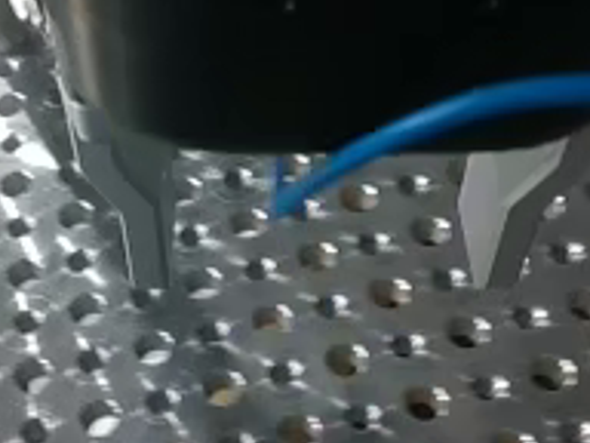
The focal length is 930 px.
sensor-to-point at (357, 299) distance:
22.0 cm
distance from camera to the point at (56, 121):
25.5 cm
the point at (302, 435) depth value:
20.4 cm
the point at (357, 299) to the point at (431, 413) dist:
3.1 cm
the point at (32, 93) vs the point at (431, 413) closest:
the point at (431, 413)
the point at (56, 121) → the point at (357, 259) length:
9.3 cm
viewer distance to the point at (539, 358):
21.0 cm
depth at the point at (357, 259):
22.6 cm
